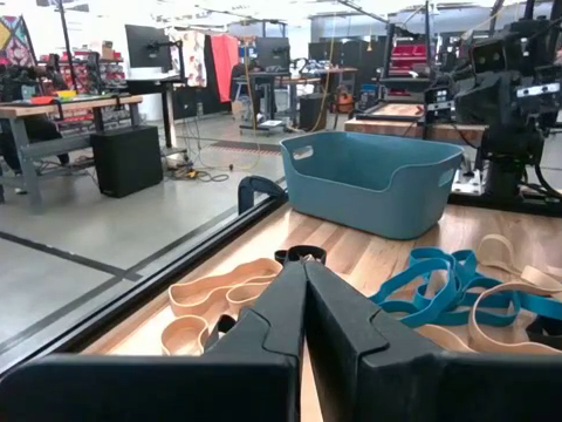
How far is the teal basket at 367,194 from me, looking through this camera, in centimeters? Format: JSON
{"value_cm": 57.7}
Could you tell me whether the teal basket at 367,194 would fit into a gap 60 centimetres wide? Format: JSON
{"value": true}
